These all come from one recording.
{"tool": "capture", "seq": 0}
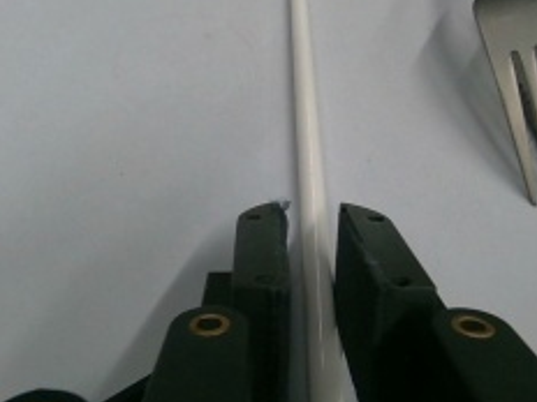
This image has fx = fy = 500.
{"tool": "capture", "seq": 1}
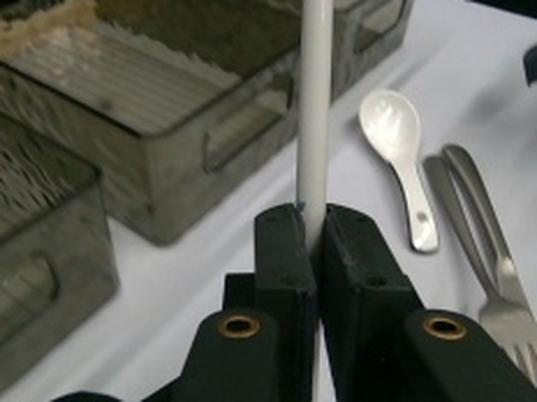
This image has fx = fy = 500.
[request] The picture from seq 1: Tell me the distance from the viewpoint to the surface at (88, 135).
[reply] 24.9 cm.
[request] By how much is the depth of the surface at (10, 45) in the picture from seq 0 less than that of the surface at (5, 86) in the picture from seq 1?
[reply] 13.5 cm.
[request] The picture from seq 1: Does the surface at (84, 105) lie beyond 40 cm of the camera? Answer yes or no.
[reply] No.
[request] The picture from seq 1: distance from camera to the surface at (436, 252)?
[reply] 28.8 cm.
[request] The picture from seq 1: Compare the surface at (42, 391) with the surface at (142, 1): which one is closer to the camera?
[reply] The surface at (42, 391).
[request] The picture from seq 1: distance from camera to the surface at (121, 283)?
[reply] 25.9 cm.
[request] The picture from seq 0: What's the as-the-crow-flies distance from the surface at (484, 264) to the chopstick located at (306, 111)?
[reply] 6.0 cm.
